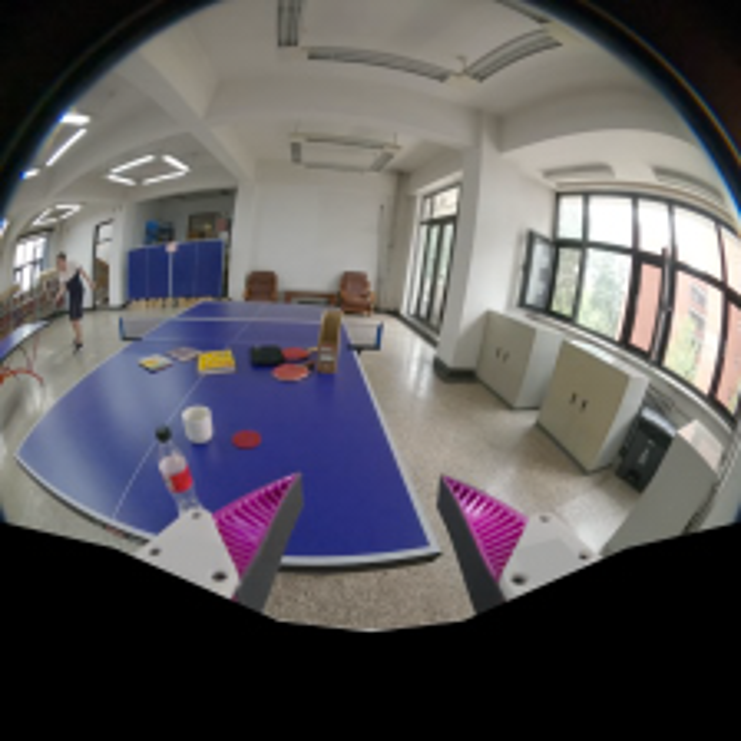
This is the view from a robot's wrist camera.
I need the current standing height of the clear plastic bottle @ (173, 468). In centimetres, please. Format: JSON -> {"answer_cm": 23.9}
